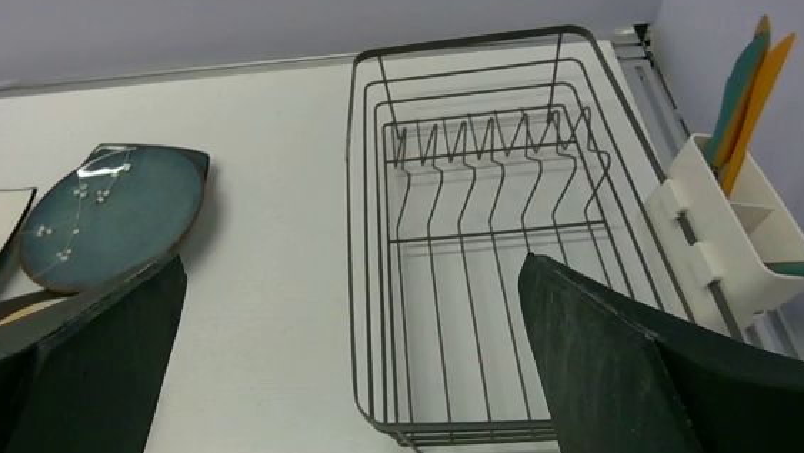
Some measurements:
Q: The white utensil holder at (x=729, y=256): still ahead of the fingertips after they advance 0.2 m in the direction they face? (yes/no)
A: No.
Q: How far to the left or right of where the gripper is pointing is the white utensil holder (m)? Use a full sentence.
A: The left/right gap between the gripper fingers and the white utensil holder measures 0.252 m right.
